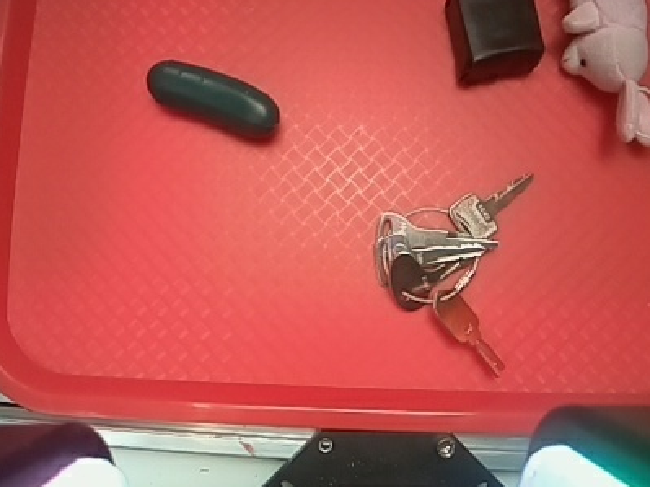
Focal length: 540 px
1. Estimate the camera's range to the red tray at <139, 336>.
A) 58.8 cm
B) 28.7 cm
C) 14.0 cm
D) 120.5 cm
B
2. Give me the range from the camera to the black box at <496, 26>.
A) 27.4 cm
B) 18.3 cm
A
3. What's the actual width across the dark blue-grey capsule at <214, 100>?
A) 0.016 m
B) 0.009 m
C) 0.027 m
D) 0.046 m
C
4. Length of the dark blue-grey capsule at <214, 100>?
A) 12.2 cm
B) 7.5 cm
B
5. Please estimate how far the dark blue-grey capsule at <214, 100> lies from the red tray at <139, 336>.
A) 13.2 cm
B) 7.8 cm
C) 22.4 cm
A
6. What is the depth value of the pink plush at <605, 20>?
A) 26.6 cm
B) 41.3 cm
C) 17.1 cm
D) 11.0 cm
A
